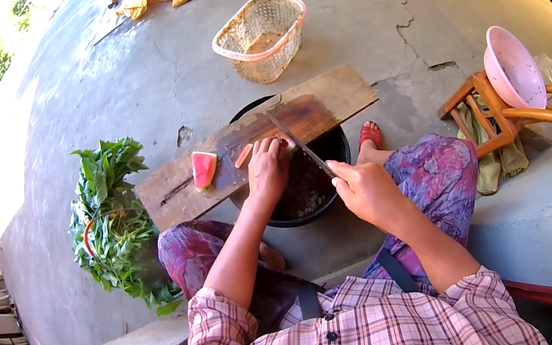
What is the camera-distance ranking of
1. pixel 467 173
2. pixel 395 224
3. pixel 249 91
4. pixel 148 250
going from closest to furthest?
pixel 395 224 → pixel 467 173 → pixel 148 250 → pixel 249 91

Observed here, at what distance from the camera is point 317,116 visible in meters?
0.511

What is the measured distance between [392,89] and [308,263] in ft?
2.670

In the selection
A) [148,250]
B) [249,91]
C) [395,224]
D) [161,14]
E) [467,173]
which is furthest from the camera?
[161,14]

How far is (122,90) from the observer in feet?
3.889

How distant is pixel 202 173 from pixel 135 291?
1.593 feet

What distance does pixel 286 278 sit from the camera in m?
0.476

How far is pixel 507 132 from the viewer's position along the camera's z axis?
0.500m

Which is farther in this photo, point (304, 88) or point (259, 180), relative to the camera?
point (304, 88)

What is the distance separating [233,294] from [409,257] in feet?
1.104

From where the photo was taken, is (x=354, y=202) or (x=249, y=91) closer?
(x=354, y=202)

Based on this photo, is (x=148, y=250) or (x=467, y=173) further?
(x=148, y=250)

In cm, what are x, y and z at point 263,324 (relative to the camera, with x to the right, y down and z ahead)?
(-2.9, 27.6, 36.8)

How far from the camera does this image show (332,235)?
2.641 ft

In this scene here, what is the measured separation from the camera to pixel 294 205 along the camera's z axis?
728 mm

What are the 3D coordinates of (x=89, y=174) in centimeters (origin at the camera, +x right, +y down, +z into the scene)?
(-64.7, 0.7, 62.3)

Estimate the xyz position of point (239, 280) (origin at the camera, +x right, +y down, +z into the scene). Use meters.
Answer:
(-0.063, 0.175, 0.354)

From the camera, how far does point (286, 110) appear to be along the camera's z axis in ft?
1.716

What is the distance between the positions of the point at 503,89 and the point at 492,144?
0.227 meters

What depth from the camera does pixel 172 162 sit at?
0.535 m

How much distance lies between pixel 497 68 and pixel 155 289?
129.4 centimetres

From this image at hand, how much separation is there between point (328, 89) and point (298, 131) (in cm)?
13.0

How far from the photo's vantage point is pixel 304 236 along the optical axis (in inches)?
32.72
